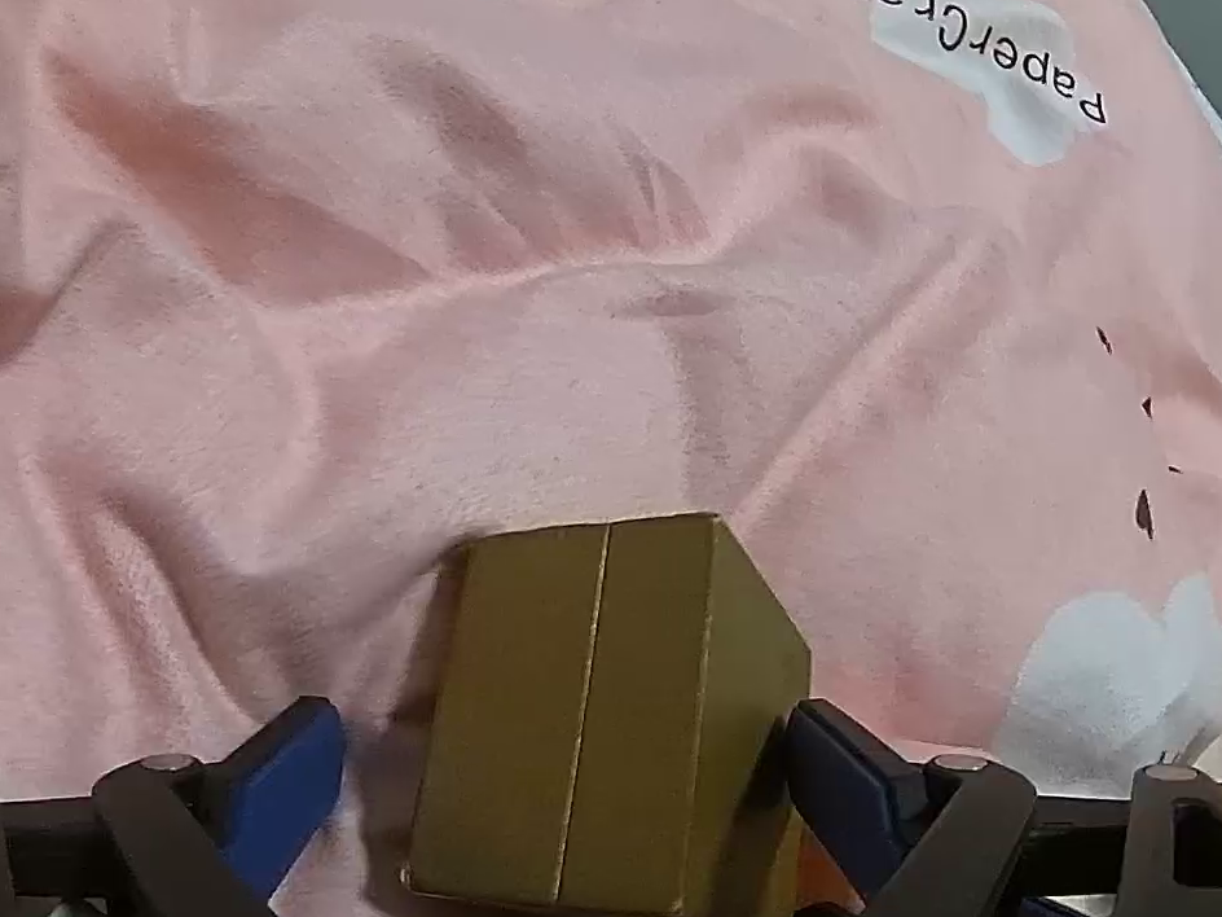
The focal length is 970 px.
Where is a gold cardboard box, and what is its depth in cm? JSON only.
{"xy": [606, 728], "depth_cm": 11.9}
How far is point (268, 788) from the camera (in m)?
0.10
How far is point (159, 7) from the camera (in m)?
0.15
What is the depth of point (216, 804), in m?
0.10
